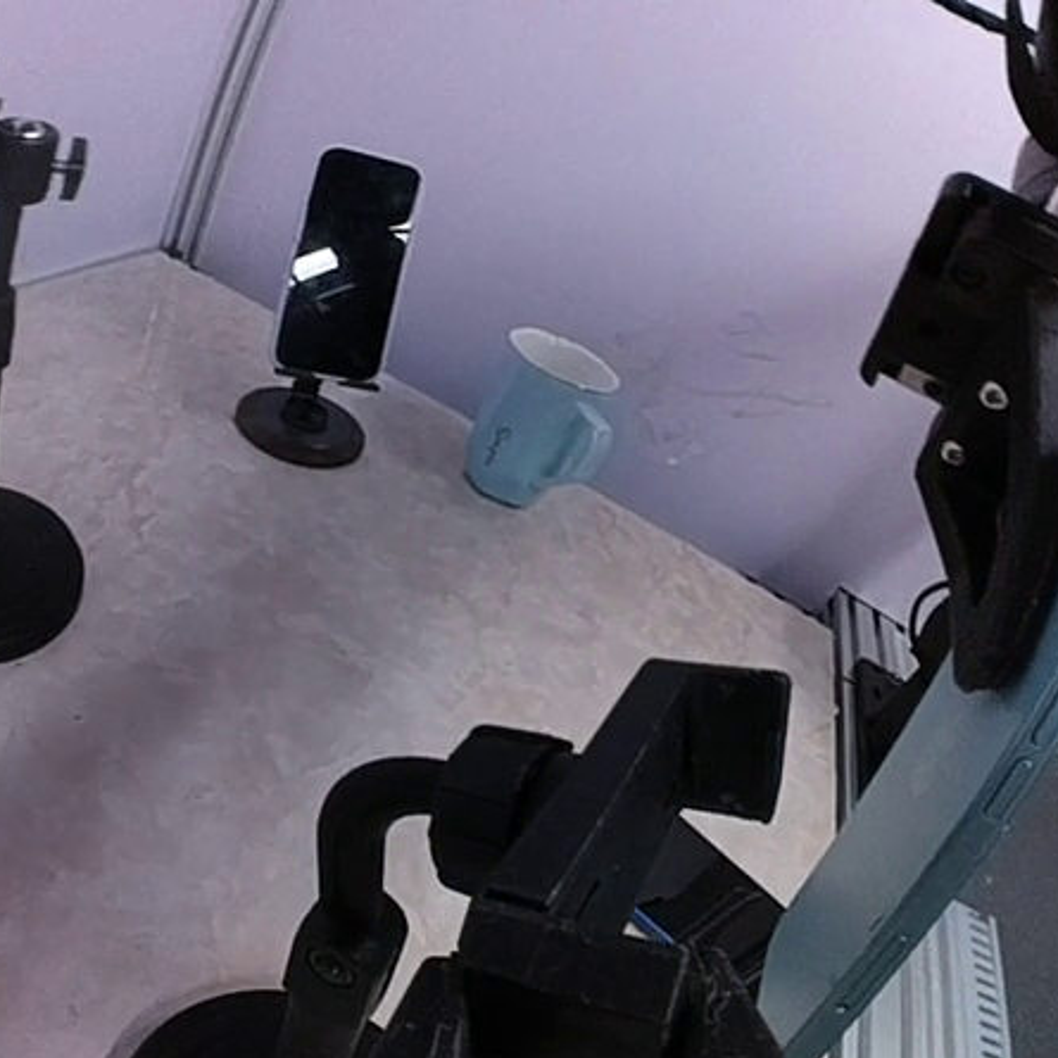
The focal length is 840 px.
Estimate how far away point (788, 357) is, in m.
0.68
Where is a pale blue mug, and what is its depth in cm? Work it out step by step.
Location: (540, 433)
Opposite edges: (515, 505), (577, 346)
Size in pixels = √((577 - 515)² + (505 - 346)²) = 171 px
True size ≈ 12.5 cm
Distance from the camera = focal length · true size / size in pixels = 840 · 12.5 / 171 = 61.4 cm
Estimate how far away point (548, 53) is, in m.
0.60
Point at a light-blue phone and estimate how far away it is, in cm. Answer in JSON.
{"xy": [952, 783], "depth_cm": 13.3}
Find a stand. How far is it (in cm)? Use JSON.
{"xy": [298, 426], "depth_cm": 54.8}
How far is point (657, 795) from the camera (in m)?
0.12
